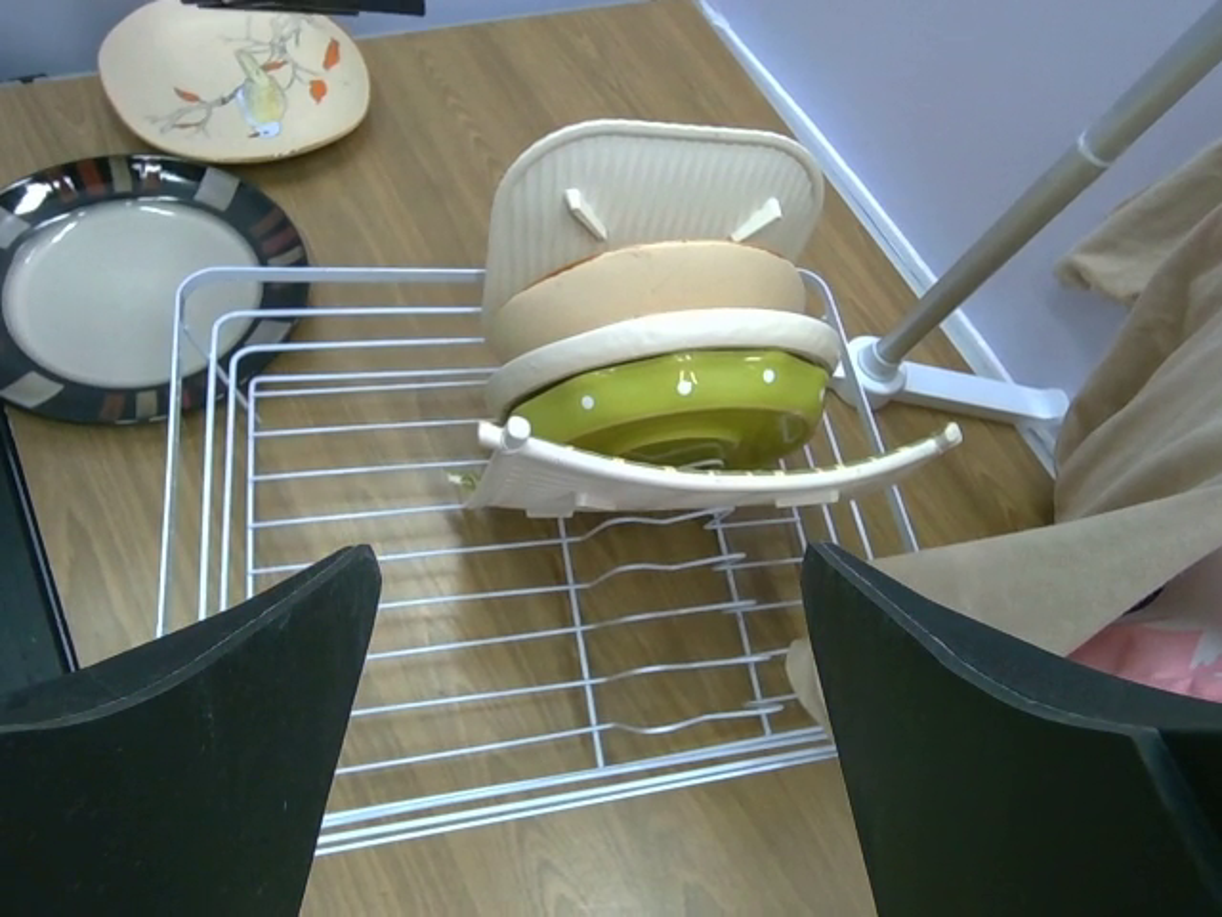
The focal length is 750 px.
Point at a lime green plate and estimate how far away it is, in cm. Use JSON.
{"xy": [701, 409], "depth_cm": 36.7}
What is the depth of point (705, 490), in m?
0.305
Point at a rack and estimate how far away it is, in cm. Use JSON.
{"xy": [583, 660], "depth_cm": 47.3}
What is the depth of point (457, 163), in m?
0.642
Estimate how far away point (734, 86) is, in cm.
77.2
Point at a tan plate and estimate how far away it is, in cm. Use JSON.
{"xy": [210, 85], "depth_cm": 60.9}
